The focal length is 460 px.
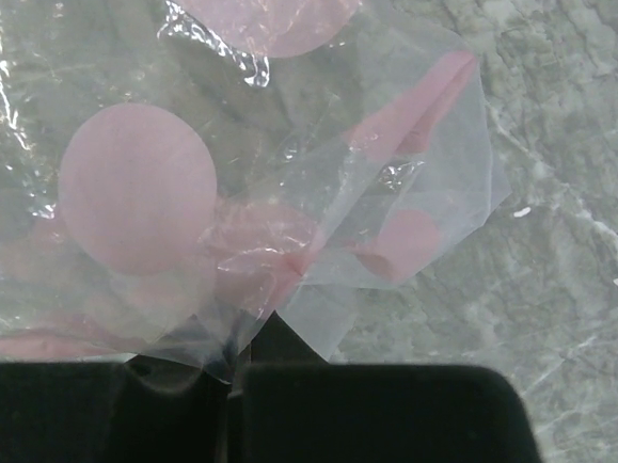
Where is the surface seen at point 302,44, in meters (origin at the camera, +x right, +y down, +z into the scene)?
(-0.003, -0.069, 0.171)

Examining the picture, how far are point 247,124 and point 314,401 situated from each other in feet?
0.505

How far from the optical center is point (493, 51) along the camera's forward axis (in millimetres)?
190

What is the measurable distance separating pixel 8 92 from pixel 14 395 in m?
0.161

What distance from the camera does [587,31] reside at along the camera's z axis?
0.196m

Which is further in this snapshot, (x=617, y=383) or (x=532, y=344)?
(x=617, y=383)

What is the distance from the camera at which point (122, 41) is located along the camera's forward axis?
6.17 inches

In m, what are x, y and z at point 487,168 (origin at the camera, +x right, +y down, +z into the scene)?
(0.076, -0.027, 0.206)

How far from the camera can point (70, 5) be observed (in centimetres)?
15.0

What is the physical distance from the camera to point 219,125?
0.172 m

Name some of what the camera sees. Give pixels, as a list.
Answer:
- bag [141,185]

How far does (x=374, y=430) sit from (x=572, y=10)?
213 mm

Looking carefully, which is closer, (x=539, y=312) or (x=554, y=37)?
(x=554, y=37)

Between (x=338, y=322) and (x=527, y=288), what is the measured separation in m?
0.095

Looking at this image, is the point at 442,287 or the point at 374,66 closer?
the point at 374,66

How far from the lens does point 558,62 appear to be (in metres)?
0.198

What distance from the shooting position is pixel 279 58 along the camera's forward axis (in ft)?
0.561

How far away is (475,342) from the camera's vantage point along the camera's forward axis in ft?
0.797
